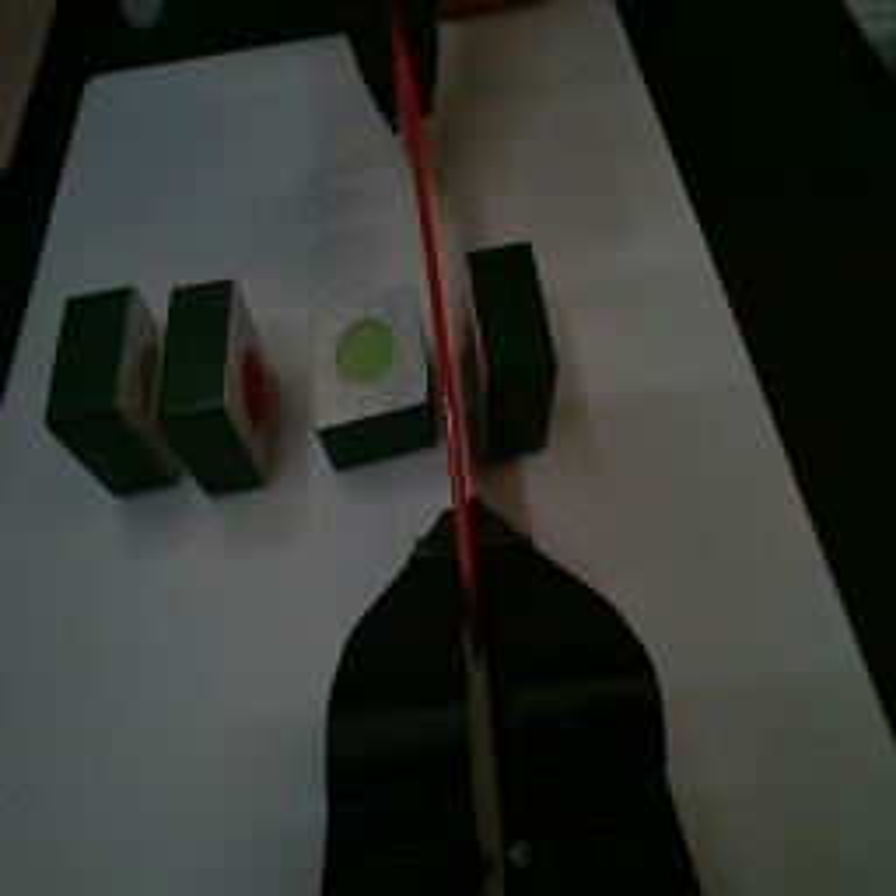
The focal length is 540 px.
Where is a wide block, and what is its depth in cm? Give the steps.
Position in the image: (369, 355)
Edge pixels: (311, 387), (425, 368)
Span in pixels = sqrt((425 - 311)**2 + (387 - 368)**2) = 116 px
True span ~ 3.2 cm
Distance = focal length * true span / span in pixels = 540 * 3.2 / 116 = 14.9 cm
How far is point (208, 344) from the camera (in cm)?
14.4
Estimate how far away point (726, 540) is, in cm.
15.1
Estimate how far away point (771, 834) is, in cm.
12.1
